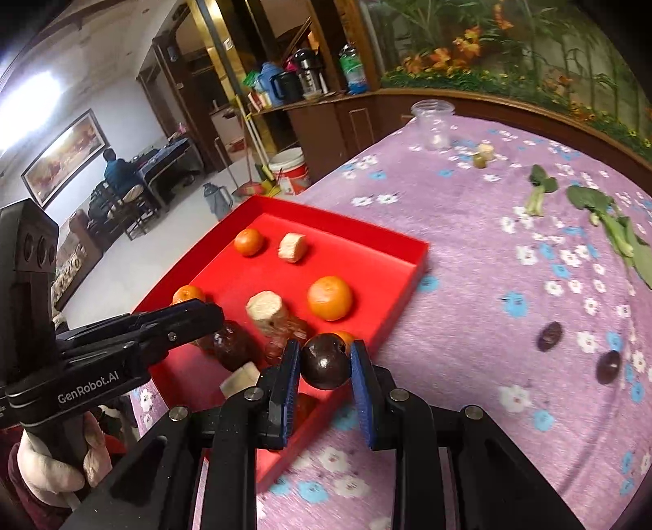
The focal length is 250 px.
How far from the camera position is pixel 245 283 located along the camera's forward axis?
0.848 ft

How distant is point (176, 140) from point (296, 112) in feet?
9.575

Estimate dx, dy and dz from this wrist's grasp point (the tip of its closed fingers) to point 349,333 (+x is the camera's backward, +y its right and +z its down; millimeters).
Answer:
(-68, 21, 5)

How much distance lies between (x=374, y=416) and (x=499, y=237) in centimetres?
24.0

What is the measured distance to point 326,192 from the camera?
348 mm

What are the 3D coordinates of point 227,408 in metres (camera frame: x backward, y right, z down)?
(-0.069, -0.030, 0.041)

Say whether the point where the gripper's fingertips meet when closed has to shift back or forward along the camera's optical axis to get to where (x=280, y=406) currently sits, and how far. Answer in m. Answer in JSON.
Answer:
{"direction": "back", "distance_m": 0.056}

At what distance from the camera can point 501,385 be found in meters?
0.133

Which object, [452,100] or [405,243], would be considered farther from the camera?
[452,100]

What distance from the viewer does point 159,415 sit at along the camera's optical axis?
176mm

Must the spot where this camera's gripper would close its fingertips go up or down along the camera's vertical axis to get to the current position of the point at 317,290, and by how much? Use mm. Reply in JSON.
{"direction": "up", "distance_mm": 30}

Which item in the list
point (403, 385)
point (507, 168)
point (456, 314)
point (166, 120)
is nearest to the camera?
point (403, 385)

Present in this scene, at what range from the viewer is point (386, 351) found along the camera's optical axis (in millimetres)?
181

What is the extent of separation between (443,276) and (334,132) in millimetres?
1423

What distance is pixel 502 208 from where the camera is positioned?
240 mm

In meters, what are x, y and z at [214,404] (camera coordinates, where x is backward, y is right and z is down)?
(-0.179, -0.091, 0.104)

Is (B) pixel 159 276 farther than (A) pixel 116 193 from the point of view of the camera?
No

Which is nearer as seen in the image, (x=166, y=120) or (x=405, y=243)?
(x=405, y=243)

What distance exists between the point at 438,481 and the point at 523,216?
0.308 m

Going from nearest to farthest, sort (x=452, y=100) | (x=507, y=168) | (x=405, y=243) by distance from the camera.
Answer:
(x=405, y=243), (x=507, y=168), (x=452, y=100)

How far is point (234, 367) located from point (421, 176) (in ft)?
1.117

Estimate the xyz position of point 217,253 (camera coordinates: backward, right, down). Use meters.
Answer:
(-0.299, -0.133, -0.036)

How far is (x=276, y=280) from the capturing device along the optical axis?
25.3 cm

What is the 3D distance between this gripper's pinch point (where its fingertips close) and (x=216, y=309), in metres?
0.071

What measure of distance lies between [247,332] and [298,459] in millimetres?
121

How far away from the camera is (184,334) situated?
12.4cm

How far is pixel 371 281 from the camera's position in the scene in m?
0.225
